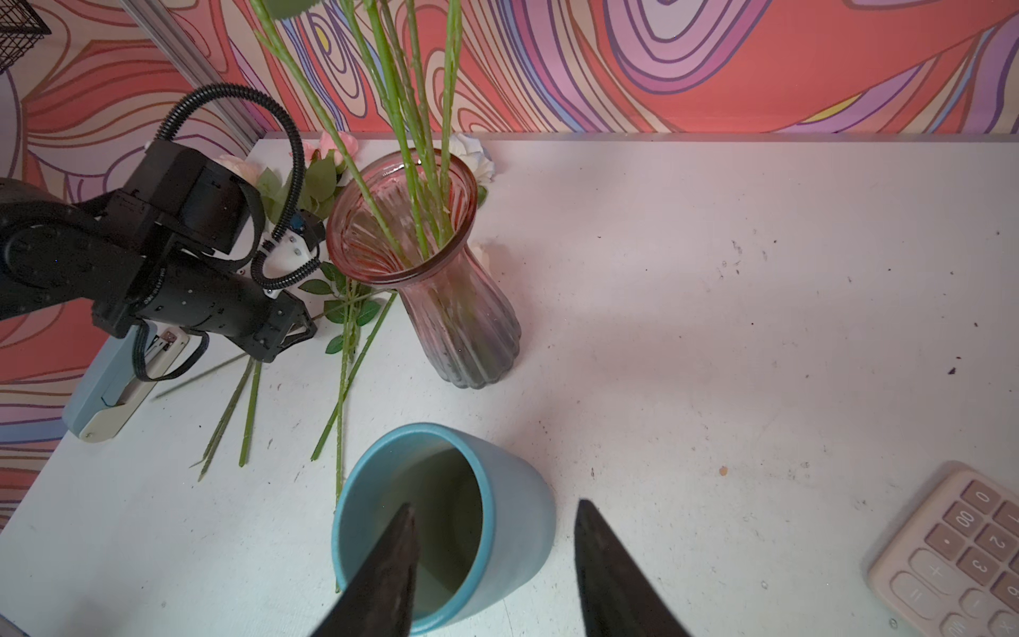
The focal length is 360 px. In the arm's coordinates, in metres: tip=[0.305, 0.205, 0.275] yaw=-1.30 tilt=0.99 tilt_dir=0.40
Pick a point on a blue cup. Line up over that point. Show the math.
Blue cup: at (486, 483)
Going straight down, the gripper lands at: (548, 529)
Gap right in the image: about -0.013 m
Gap up in the image: about 0.013 m
Image right, in the arm's axes = (cos(yaw), sin(yaw)) = (cos(-1.30), sin(-1.30)) = (0.267, -0.964)
Image up, in the arm's axes = (-sin(yaw), cos(yaw)) = (0.964, 0.267)
Move = gap right * image right + gap up * image up = -0.013 * (0.267, -0.964) + 0.013 * (0.964, 0.267) = (0.009, 0.016) m
Target = tip + move = (0.305, 0.205) + (0.009, 0.016) = (0.314, 0.221) m
Length of the move = sqrt(0.009^2 + 0.016^2) = 0.018 m
Already lined up (within 0.02 m)? 0.018 < 0.02, so yes
